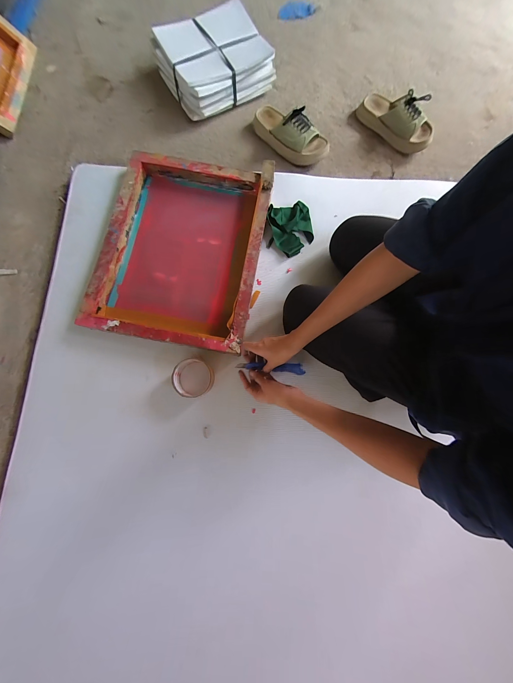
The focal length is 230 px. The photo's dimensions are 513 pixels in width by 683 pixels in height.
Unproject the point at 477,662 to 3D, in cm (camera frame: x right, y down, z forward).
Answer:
(66.3, 96.7, 68.4)

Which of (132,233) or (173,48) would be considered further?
(173,48)

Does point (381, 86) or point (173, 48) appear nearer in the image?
point (173, 48)

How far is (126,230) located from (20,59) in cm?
69.1

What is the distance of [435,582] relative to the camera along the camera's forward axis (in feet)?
2.63

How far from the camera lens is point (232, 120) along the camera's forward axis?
71.1 centimetres

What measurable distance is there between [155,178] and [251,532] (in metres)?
1.25

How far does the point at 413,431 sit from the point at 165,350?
553 mm

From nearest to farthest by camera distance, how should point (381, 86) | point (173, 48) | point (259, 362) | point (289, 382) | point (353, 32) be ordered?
point (259, 362) < point (289, 382) < point (173, 48) < point (381, 86) < point (353, 32)

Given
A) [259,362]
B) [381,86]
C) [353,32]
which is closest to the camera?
[259,362]

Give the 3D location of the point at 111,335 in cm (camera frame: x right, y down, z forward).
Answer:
(-33.2, -1.4, 52.0)

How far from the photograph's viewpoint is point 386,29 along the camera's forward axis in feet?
2.76

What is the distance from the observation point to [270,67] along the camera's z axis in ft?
2.28

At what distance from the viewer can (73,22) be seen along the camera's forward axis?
30.43 inches

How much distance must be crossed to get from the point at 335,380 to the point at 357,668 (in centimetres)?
87.7

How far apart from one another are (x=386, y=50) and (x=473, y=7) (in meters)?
0.44

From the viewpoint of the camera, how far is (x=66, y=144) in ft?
2.22

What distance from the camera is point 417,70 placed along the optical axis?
0.79 metres

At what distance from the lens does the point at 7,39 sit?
64.9 cm

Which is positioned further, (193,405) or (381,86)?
(381,86)

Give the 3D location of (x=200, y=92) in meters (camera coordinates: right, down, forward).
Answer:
(-0.155, -0.684, 0.624)

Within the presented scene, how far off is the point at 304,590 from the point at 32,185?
1568 millimetres

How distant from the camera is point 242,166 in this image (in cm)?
69.7
